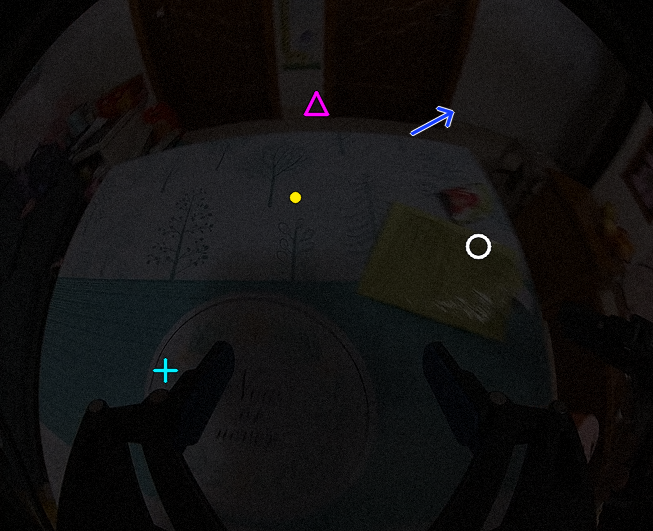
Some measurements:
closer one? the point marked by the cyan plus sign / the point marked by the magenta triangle The point marked by the cyan plus sign.
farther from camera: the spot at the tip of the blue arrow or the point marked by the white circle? The spot at the tip of the blue arrow.
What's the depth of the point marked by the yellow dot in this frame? 0.266 m.
